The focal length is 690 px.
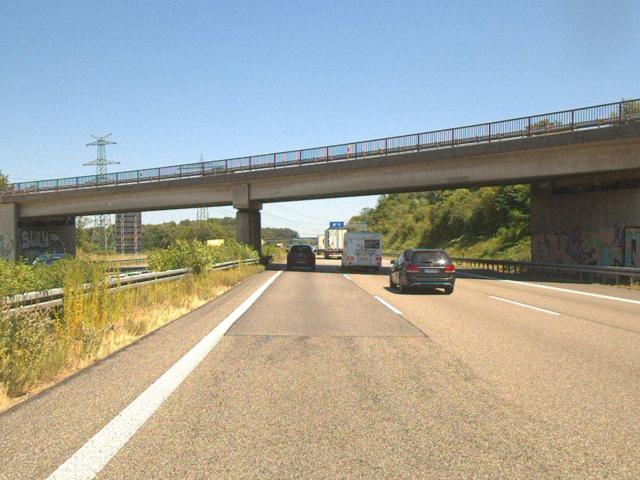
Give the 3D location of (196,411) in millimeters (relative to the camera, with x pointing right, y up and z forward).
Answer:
(-1159, -1532, 6433)

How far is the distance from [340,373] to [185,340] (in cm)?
386

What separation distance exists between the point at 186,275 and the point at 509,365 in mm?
13585

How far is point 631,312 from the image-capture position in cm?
1658

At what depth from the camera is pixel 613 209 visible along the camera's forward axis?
36.6 meters

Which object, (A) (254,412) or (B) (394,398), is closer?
(A) (254,412)

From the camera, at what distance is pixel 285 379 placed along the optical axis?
792 cm

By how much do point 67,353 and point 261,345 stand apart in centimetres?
312

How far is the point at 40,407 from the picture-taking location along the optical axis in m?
6.58

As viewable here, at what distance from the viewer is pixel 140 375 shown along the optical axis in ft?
26.9

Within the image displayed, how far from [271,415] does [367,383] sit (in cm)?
184

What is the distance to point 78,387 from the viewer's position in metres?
7.58

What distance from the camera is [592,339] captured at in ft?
38.2

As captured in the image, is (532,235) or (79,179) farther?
(79,179)

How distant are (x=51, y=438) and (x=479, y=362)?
226 inches

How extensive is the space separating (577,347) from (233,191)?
134ft

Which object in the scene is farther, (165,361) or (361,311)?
(361,311)

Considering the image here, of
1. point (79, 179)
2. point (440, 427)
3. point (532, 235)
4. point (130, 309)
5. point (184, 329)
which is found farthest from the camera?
point (79, 179)

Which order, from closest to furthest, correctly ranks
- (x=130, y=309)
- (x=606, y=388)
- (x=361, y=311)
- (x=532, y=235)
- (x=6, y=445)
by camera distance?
(x=6, y=445)
(x=606, y=388)
(x=130, y=309)
(x=361, y=311)
(x=532, y=235)

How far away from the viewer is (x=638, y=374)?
847cm

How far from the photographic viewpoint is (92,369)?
338 inches

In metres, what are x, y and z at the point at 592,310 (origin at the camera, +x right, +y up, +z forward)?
(6.81, -1.68, 17.16)

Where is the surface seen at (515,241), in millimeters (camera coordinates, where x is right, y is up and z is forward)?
(16975, -92, 59763)
